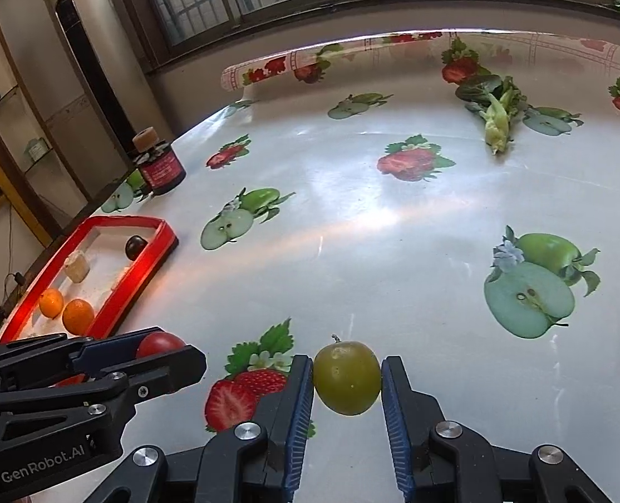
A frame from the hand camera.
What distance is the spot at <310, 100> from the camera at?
About 52.9 centimetres.
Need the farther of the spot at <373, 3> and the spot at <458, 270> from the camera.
The spot at <373, 3>.
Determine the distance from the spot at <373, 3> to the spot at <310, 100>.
About 86.7 centimetres.
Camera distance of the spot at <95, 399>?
About 10.1 centimetres.
